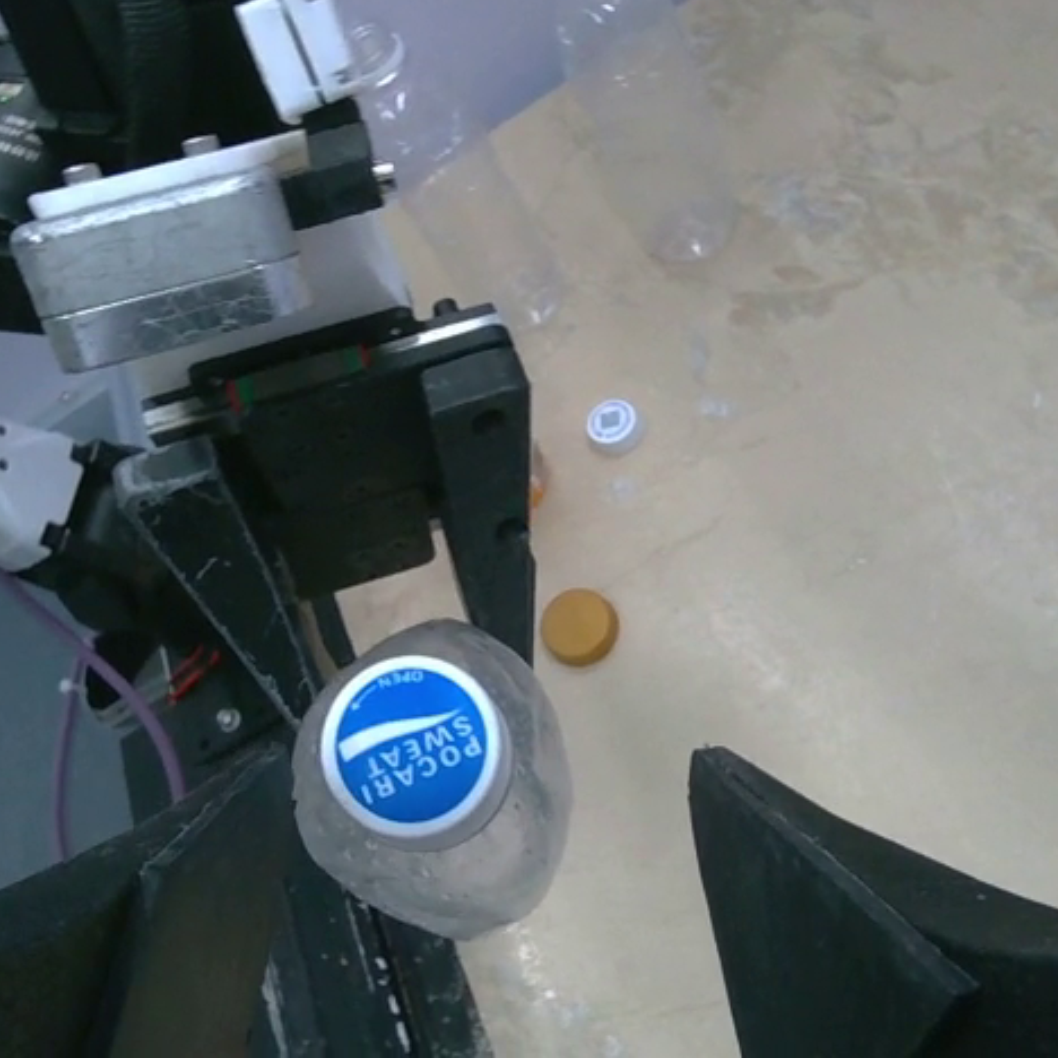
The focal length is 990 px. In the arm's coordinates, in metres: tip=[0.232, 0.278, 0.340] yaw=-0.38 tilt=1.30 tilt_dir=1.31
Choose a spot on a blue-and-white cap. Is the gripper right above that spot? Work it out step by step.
Blue-and-white cap: pixel (417, 747)
Spot straight below the gripper: (509, 782)
Offset right in the image ≈ -0.013 m
Offset up in the image ≈ 0.006 m
Image right, in the arm's axes = (cos(yaw), sin(yaw)) = (cos(-0.38), sin(-0.38)) = (0.929, -0.371)
Image up, in the arm's axes = (-sin(yaw), cos(yaw)) = (0.371, 0.929)
Move = offset right * image right + offset up * image up = -0.013 * (0.929, -0.371) + 0.006 * (0.371, 0.929) = (-0.010, 0.010) m
New position = tip + move = (0.232, 0.278) + (-0.010, 0.010) = (0.222, 0.288) m
Length of the move = sqrt((-0.010)^2 + 0.010^2) = 0.014 m
Lined up (within 0.02 m)? 0.014 < 0.02, so yes
